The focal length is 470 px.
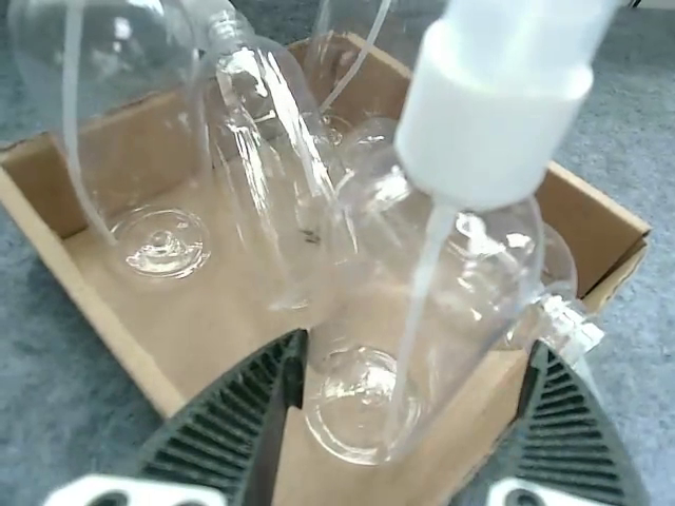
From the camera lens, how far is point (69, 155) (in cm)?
15.1

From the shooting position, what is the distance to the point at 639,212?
9.09 inches

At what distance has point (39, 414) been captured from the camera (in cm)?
13.7

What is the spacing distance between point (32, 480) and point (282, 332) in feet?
0.259

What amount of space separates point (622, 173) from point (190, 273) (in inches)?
8.63

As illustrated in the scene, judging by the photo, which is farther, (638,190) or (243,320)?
(638,190)

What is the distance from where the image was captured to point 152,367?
0.351ft

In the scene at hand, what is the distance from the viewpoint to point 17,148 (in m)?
0.145

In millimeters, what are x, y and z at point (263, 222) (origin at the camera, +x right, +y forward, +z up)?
(-34, 188, 12)

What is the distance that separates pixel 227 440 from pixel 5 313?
0.113 meters

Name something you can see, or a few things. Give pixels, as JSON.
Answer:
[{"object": "clear bottle", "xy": [443, 274]}]

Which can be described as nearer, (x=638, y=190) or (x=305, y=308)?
(x=305, y=308)

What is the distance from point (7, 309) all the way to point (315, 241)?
10.6 centimetres

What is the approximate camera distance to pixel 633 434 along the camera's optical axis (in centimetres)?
16.0

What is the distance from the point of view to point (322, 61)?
210mm

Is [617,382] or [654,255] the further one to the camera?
[654,255]

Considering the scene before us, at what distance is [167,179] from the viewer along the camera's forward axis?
0.625 ft

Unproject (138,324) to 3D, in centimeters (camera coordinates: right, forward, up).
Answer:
(-6.9, 15.7, -2.3)
